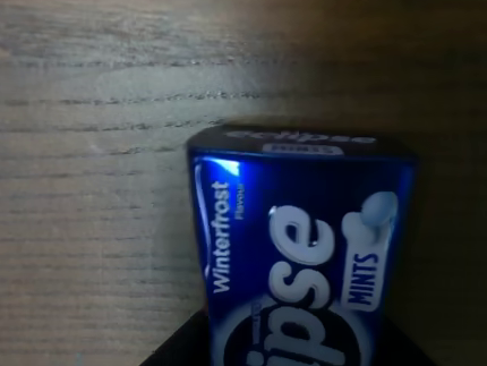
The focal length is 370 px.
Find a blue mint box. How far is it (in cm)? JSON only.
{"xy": [299, 284], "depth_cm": 6.5}
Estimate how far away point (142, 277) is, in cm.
9.3
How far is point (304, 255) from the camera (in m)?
0.063
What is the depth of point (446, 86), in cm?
7.9
